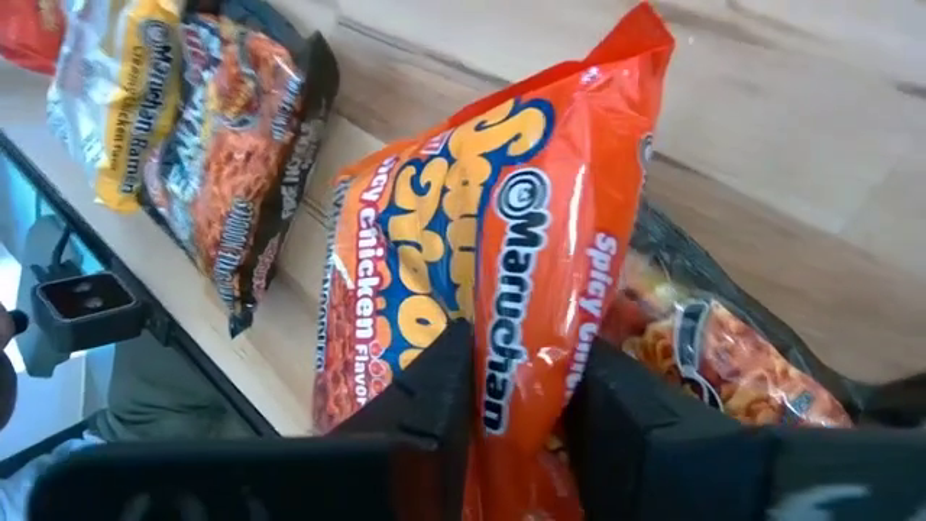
Measured left/right from the fingertips, the dark Maruchan noodle packet at (229, 167) sits 11 centimeters left.
The z-distance from the camera to the dark Maruchan noodle packet at (229, 167) is 20 centimeters.
